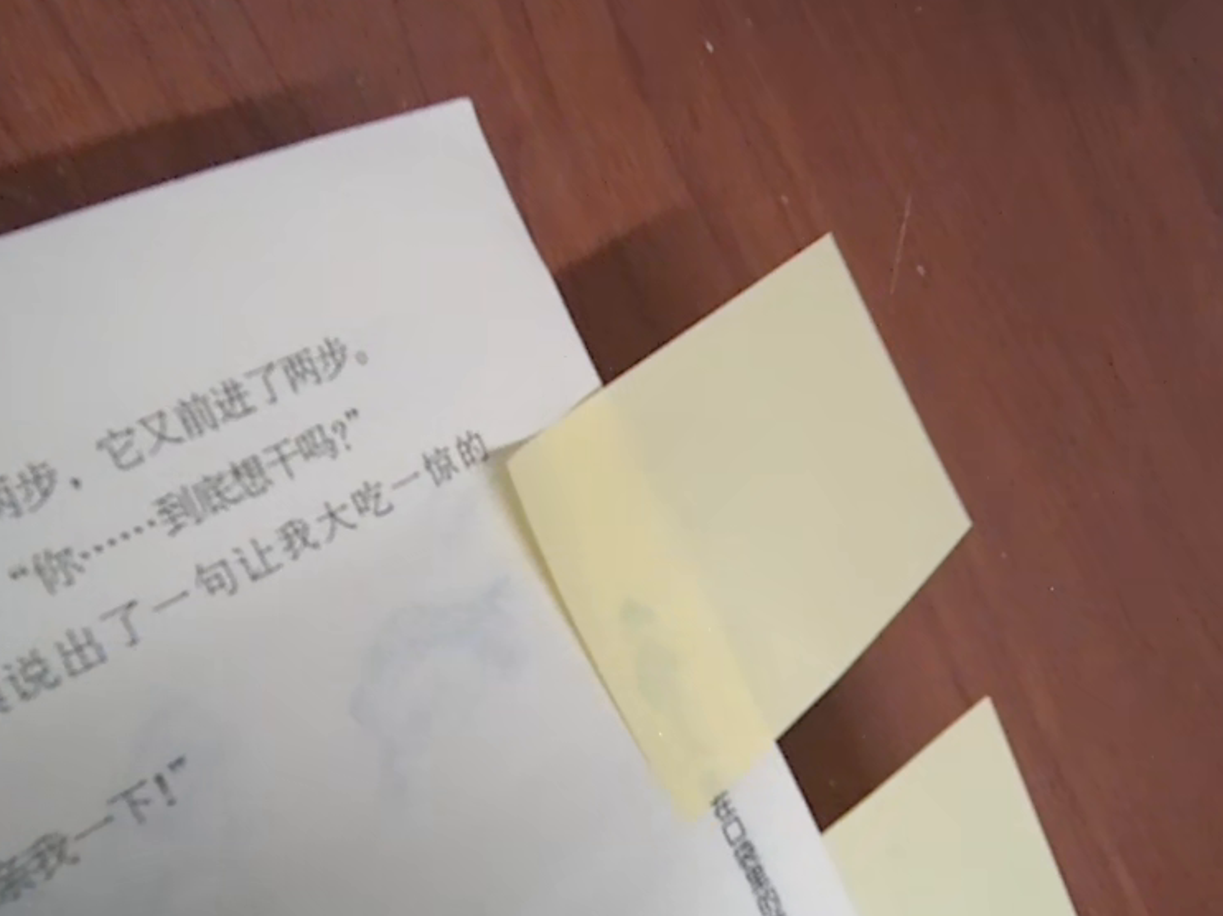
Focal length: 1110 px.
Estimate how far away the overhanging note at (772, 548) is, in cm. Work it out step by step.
Actual size ≈ 5.4 cm
Endpoints: (644, 362), (851, 662)
Size in pixels = √((851 - 644)² + (662 - 362)²) = 364 px
Distance = focal length × actual size / size in pixels = 1110 × 5.4 / 364 = 16.5 cm
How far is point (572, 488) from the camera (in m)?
0.15
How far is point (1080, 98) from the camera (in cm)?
28.4
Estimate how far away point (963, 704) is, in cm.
22.2
